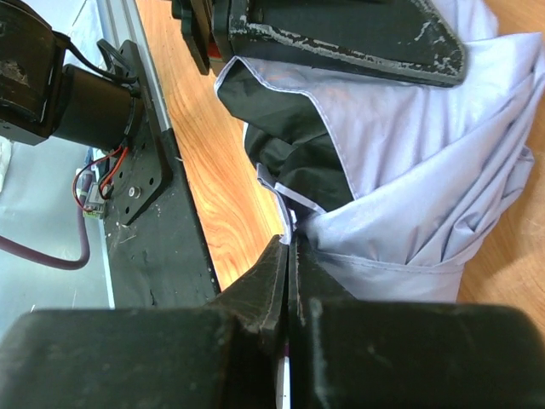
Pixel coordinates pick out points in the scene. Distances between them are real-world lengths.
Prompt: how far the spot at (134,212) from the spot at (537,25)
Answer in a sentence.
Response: A straight line from the spot at (134,212) to the spot at (537,25) would be 29.1 cm long.

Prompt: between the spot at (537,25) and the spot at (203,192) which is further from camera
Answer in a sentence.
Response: Measured from the camera, the farther of the spot at (537,25) and the spot at (203,192) is the spot at (203,192).

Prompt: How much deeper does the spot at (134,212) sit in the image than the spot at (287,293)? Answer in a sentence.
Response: From the viewpoint, the spot at (134,212) is farther than the spot at (287,293) by approximately 21.9 cm.

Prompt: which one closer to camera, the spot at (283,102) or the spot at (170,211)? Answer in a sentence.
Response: Of the spot at (283,102) and the spot at (170,211), the camera is closer to the spot at (283,102).

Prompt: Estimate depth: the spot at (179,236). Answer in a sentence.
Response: The z-distance from the camera to the spot at (179,236) is 27.4 cm.

